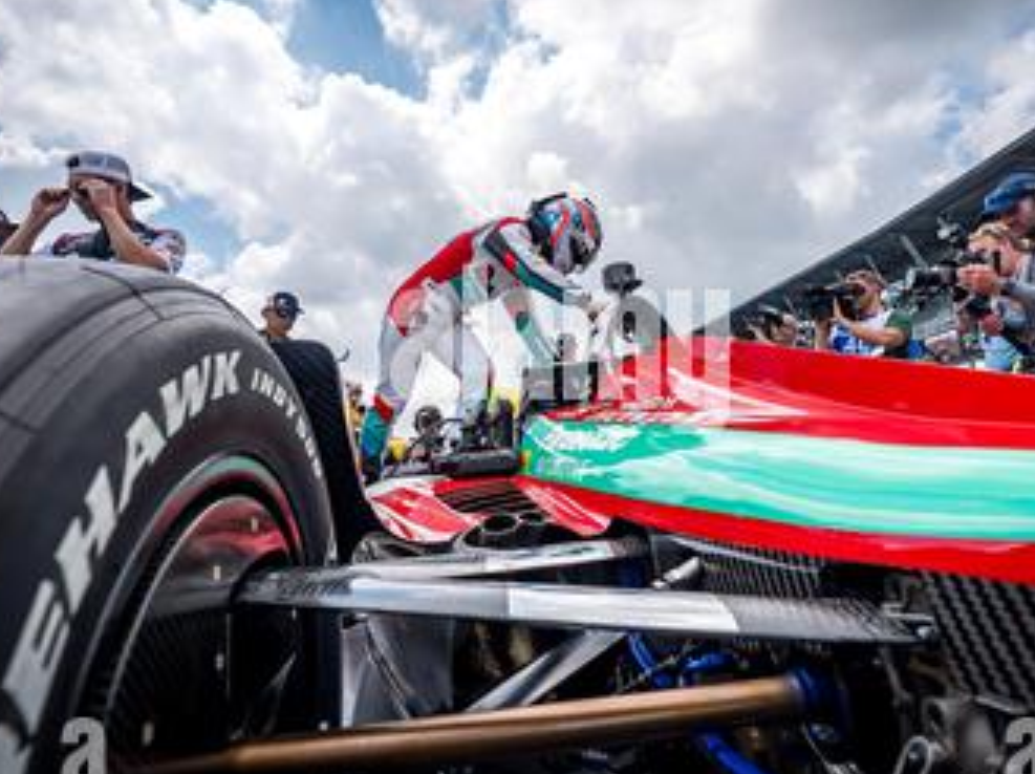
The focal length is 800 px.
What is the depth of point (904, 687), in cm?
106.8
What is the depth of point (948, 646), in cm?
106.4
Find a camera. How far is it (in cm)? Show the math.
Position in the image: (951, 281)
Edge pixels: (904, 281), (1001, 265)
Apparent size = sqrt((1001 - 904)**2 + (281 - 265)**2) = 98 px
Real size ~ 35.5 cm
Depth = focal length * real size / apparent size = 800 * 35.5 / 98 = 289.8 cm
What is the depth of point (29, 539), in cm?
86.0
